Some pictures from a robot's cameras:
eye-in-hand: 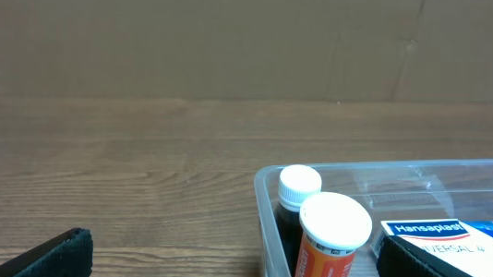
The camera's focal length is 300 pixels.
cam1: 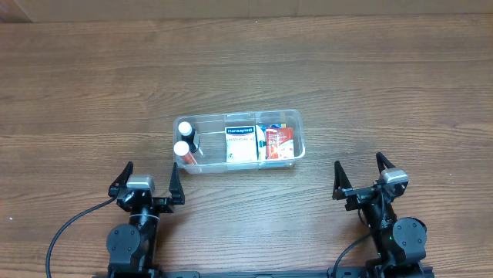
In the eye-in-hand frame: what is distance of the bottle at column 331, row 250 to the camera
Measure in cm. ~13.6 centimetres
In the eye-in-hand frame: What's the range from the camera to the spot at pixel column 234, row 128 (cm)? ~50.9 centimetres
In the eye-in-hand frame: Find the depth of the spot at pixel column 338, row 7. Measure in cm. ~54.4 centimetres
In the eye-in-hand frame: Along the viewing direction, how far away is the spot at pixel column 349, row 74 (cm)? ~60.8 centimetres
